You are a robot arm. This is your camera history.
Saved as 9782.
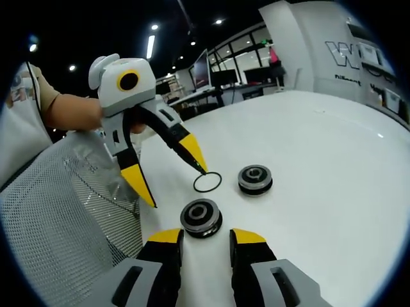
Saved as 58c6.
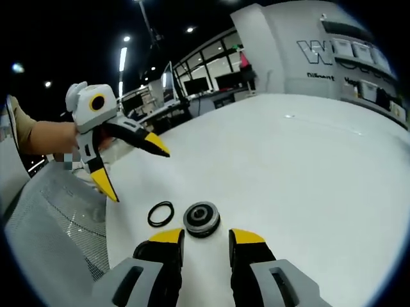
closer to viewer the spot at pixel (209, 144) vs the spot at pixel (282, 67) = spot at pixel (209, 144)
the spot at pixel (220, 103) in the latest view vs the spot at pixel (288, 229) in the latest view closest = spot at pixel (288, 229) in the latest view
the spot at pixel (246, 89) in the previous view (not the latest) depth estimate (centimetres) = 170.0
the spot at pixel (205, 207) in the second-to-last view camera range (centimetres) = 13.3
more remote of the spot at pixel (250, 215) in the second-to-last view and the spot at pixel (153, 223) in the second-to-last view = spot at pixel (153, 223) in the second-to-last view
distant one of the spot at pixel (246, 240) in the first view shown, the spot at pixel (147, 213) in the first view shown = spot at pixel (147, 213) in the first view shown
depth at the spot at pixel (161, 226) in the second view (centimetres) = 16.5
